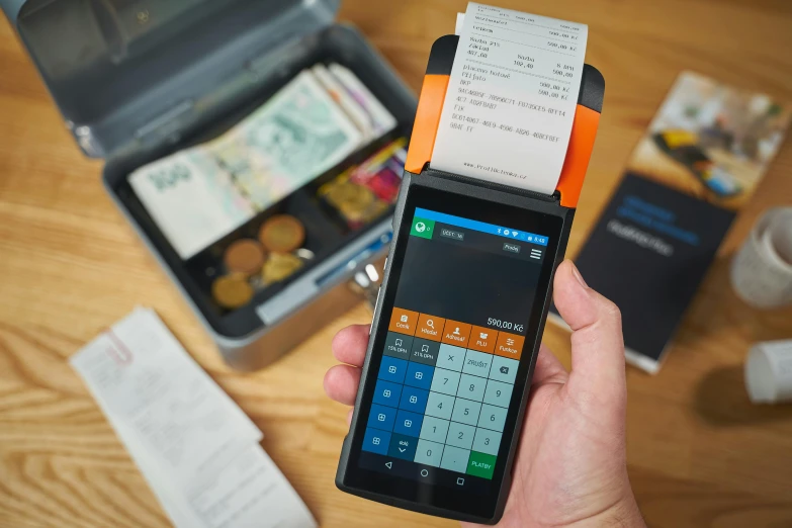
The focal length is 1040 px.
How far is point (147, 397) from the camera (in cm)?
52.3
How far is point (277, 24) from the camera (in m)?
0.567
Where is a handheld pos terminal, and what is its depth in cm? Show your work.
Position in the image: (457, 322)
Edge pixels: (417, 508), (583, 67)
Apparent size = √((583 - 417)² + (508 - 67)²) = 471 px
Physical size ≈ 20.5 cm
Depth = focal length · physical size / apparent size = 1040 · 20.5 / 471 = 45.3 cm
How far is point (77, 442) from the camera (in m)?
0.517
